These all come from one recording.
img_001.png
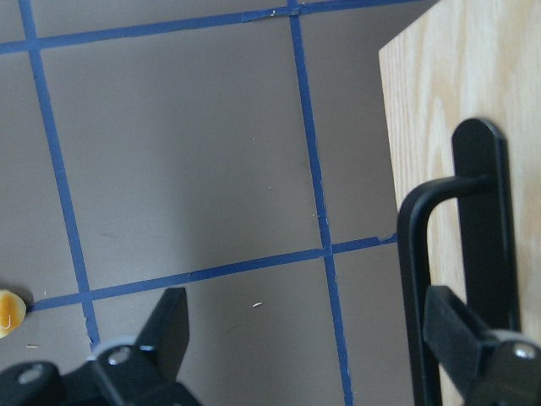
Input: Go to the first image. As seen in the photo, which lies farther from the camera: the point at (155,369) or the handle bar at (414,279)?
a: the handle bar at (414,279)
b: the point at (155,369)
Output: a
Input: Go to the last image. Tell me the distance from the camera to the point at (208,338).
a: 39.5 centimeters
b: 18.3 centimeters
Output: a
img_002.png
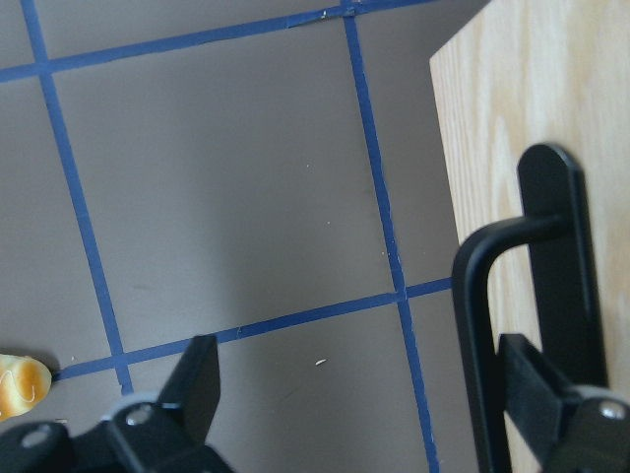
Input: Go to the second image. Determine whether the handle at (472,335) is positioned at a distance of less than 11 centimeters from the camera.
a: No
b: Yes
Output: a
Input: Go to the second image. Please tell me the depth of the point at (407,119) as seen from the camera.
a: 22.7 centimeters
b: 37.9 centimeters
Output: b
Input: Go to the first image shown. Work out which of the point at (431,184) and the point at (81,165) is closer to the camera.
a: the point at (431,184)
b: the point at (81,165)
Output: a
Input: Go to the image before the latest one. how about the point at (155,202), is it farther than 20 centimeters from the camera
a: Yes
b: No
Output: a
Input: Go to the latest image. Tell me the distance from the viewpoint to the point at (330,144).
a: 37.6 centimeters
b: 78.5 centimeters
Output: a
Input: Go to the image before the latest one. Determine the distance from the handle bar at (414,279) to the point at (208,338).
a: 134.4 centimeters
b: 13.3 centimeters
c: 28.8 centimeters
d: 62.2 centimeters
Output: c
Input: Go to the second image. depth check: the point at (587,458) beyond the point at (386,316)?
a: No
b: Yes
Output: a
